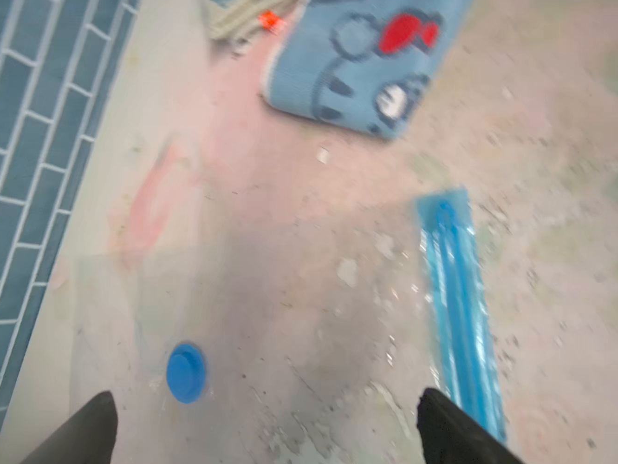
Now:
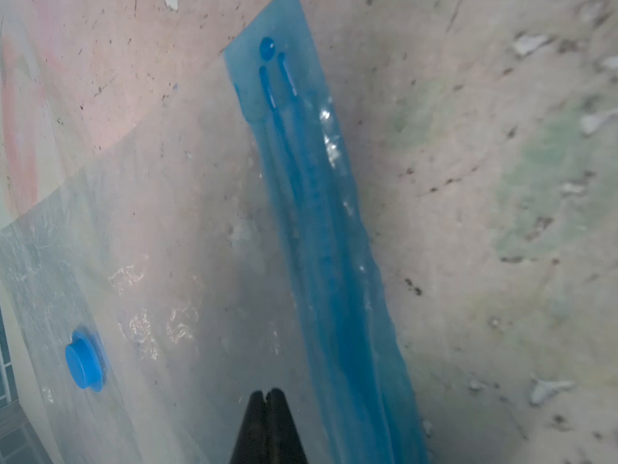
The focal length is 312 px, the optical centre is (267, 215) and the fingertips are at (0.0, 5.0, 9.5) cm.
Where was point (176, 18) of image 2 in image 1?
[324, 167]
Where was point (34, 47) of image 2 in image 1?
[202, 155]
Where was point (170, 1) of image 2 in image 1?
[321, 159]
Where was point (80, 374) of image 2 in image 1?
[177, 382]
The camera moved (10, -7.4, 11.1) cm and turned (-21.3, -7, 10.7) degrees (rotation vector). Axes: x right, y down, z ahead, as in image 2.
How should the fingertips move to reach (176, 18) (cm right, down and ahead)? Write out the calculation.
Same point in image 1: (324, 167)
Lens distortion: small
Corrected for the turn = (324, 167) rotated by (21.3, 7, -10.7) degrees = (353, 15)
Shift in x = 353 - 176 = 177 px
Pixels from centre = 353 - 267 = 86 px
Depth = (focal length * move right - pixels from centre * move ahead) / shift = (312 * 10 - 86 * 11.1) / 177 = (3120 - 954.6) / 177 = 2165.4 / 177 = 12.2 cm
Right of the camera ~ -3.5 cm
Down from the camera ~ -7.2 cm
From the fingertips = (right, down, depth) - fingertips = (-3.5, -7.2, 12.2) - (0.0, 5.0, 9.5) = (-3.5, -12.2, 2.7) cm
Between the fingers? no
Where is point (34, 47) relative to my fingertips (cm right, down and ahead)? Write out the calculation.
Same point in image 1: (202, 155)
Lens distortion: small
Corrected for the turn = (202, 155) rotated by (21.3, 7, -10.7) degrees = (212, 35)
Shift in x = 212 - 34 = 178 px
Pixels from centre = 212 - 267 = -55 px
Depth = (focal length * move right - pixels from centre * move ahead) / shift = (312 * 10 - (-55) * 11.1) / 178 = (3120 - (-610.5)) / 178 = 3730.5 / 178 = 21.0 cm
Right of the camera ~ -15.6 cm
Down from the camera ~ -10.6 cm
From the fingertips = (right, down, depth) - fingertips = (-15.6, -10.6, 21.0) - (0.0, 5.0, 9.5) = (-15.6, -15.6, 11.5) cm
Between the fingers? no
